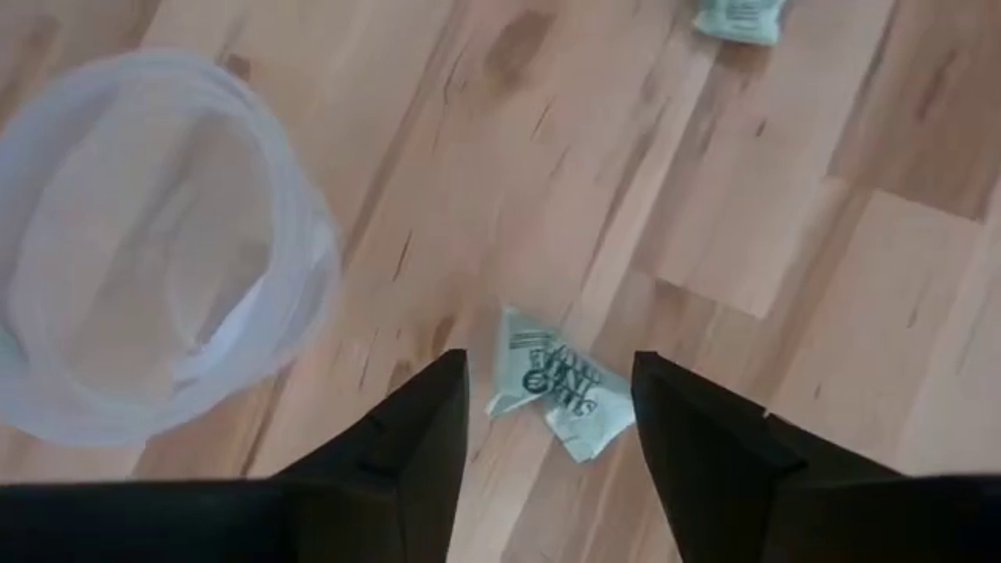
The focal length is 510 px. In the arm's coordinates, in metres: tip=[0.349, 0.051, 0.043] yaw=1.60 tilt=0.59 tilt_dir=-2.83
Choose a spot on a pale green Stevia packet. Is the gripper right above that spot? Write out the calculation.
Pale green Stevia packet: at (543, 372)
Going straight down, the gripper lands at: (572, 376)
Error right in the image ≈ -0.009 m
Error up in the image ≈ 0.001 m
Image right, in the arm's axes = (cos(yaw), sin(yaw)) = (cos(1.60), sin(1.60)) = (-0.029, 1.000)
Image up, in the arm's axes = (-sin(yaw), cos(yaw)) = (-1.000, -0.029)
Move = error right * image right + error up * image up = -0.009 * (-0.029, 1.000) + 0.001 * (-1.000, -0.029) = (-0.001, -0.009) m
Goal = tip + move = (0.349, 0.051) + (-0.001, -0.009) = (0.348, 0.042) m
Distance to move = sqrt((-0.001)^2 + (-0.009)^2) = 0.009 m
Lined up (within 0.02 m)? 0.009 < 0.02, so yes
